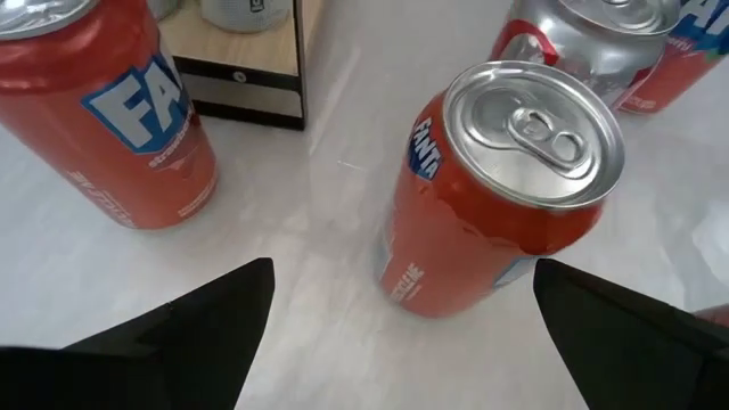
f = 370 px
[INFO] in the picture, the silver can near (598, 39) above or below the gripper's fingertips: above
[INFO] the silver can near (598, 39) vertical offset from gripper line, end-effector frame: 6.8 centimetres up
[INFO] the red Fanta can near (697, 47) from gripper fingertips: 26.4 centimetres
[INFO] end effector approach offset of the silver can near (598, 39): 5.2 centimetres
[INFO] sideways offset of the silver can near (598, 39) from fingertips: 7.5 centimetres right
